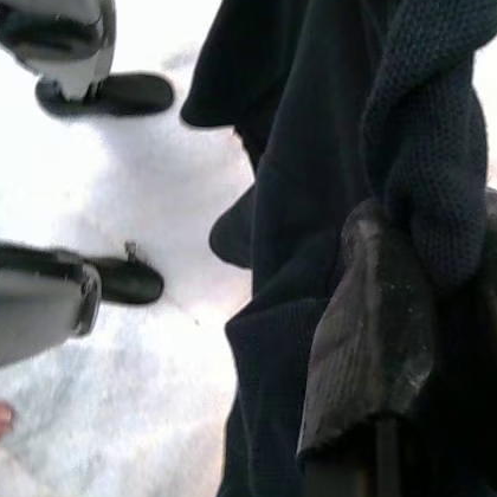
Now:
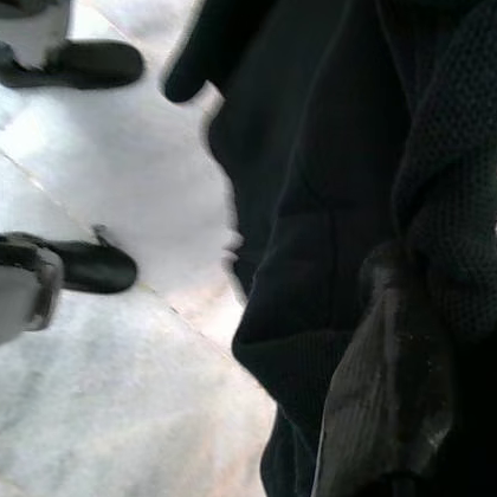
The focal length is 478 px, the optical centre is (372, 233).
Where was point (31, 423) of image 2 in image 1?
[64, 426]
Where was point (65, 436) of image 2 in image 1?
[94, 439]
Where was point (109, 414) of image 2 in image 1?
[134, 420]
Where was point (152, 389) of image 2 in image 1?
[174, 397]
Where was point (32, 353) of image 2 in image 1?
[66, 360]
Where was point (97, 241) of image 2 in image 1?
[127, 257]
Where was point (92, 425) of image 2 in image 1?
[119, 430]
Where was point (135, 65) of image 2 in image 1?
[165, 94]
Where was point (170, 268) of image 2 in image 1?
[194, 282]
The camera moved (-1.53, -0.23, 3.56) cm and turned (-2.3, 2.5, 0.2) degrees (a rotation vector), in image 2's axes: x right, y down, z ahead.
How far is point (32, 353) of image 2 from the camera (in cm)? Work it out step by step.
In image 1: (66, 360)
Lens distortion: small
Without the rotation = (66, 360) rotated by (2.3, -2.5, -0.2) degrees = (39, 344)
Parallax in y = 344 − 353 = -9 px, too small to triangulate
Estimated depth ≈ 63.8 cm
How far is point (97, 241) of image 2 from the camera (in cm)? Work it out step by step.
In image 1: (127, 257)
Lens distortion: small
Without the rotation = (127, 257) rotated by (2.3, -2.5, -0.2) degrees = (100, 239)
Parallax in x = 100 − 97 = 3 px, too small to triangulate
Estimated depth ≈ 66.0 cm
